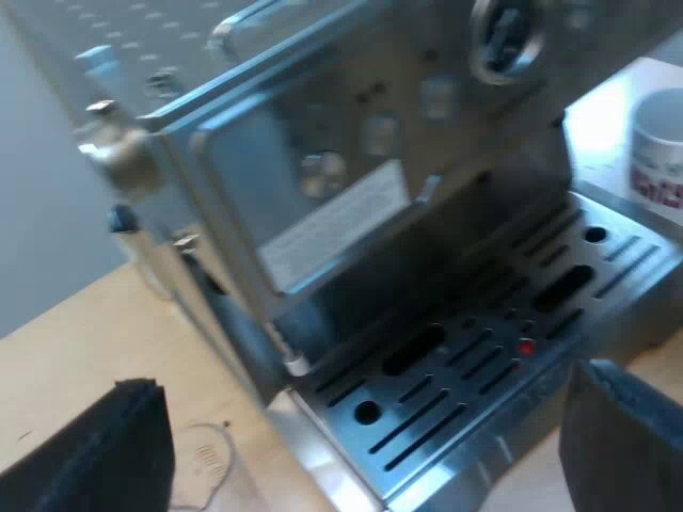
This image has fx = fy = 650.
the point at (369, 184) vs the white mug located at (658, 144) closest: The point at (369, 184)
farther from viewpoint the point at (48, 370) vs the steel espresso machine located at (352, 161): The point at (48, 370)
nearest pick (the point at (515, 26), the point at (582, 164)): The point at (515, 26)
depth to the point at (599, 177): 61.0 centimetres
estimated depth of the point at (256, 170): 22.5 centimetres
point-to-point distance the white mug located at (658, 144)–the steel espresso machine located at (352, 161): 33.5 centimetres
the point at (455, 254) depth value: 49.7 centimetres
